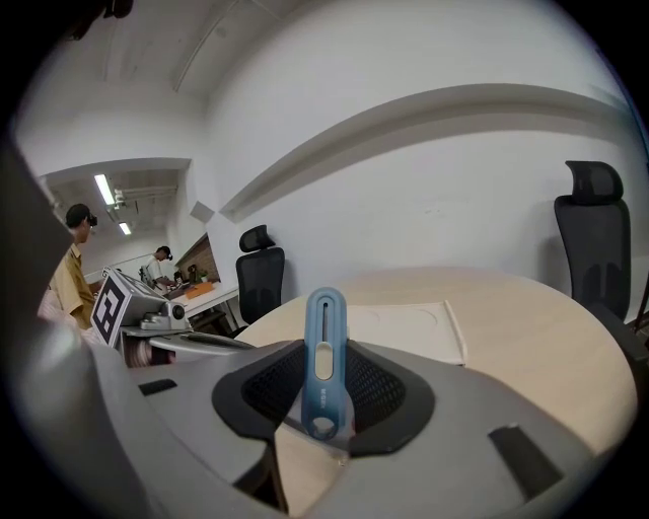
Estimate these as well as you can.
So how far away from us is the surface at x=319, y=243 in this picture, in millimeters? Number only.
941
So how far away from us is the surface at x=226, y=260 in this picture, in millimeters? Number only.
1349
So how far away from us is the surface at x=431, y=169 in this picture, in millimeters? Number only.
537
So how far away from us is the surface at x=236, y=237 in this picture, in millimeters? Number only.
1386
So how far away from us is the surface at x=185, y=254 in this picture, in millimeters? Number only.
2590
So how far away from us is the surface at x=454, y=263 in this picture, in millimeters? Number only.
581
